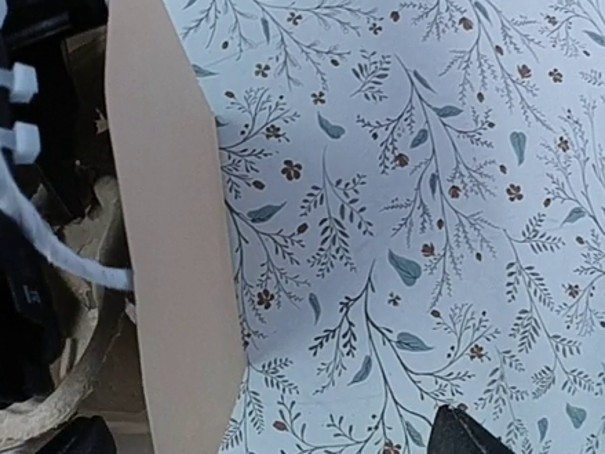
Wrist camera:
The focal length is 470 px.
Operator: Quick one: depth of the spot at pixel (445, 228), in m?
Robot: 0.382 m
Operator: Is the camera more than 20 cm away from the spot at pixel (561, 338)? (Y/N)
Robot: Y
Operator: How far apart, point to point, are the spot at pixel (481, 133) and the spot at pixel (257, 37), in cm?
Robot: 21.9 cm
